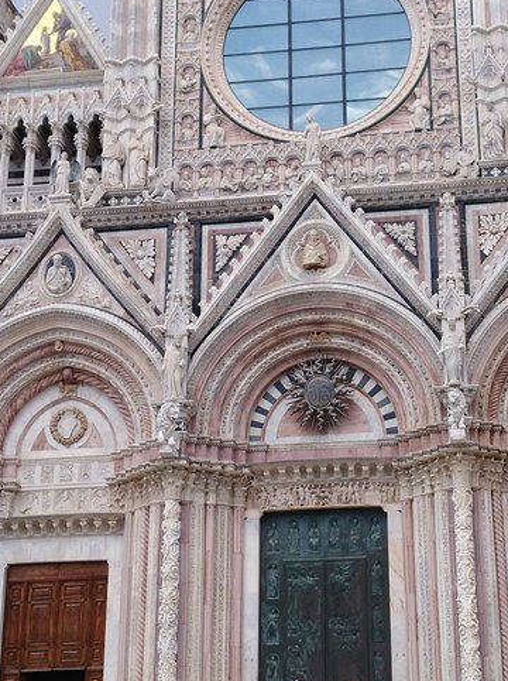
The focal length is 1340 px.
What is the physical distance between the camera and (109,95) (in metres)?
27.2

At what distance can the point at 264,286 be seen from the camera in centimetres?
2452

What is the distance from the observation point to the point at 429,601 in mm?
22277

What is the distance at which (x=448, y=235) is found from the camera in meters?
24.2

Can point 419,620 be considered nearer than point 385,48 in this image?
Yes

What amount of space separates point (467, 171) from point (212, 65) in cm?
602

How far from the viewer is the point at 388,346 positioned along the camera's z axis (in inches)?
942

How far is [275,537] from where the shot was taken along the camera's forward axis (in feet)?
78.2

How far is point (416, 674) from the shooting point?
22.2 m

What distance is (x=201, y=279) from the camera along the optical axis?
25.1 meters

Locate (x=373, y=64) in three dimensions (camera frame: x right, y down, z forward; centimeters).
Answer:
(242, -561, 2714)

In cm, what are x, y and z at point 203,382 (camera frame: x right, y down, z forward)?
(-89, 74, 2410)

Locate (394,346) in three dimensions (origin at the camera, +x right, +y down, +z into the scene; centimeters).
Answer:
(250, 11, 2385)

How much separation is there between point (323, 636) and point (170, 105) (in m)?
11.1

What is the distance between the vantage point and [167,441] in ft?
76.0

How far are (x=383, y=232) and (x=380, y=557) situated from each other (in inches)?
232

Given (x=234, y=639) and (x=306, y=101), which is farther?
(x=306, y=101)

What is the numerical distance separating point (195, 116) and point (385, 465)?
840 cm

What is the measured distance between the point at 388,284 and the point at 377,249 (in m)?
0.68

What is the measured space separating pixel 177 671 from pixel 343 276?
7.45 meters
